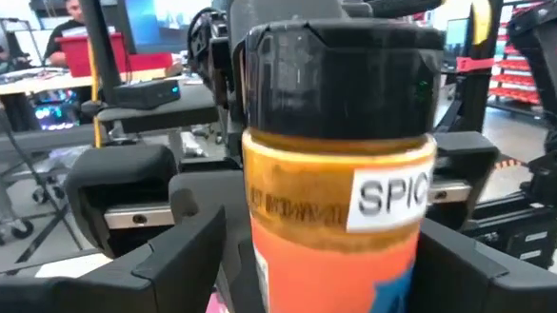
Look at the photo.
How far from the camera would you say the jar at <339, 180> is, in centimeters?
5.5 centimeters.

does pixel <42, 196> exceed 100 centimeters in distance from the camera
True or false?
true

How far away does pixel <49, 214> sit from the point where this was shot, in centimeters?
I'd say 227.2 centimeters.

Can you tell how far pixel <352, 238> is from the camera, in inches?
Its depth is about 2.3 inches.

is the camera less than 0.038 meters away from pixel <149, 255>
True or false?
false

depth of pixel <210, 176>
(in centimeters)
Around 11.4 centimeters.

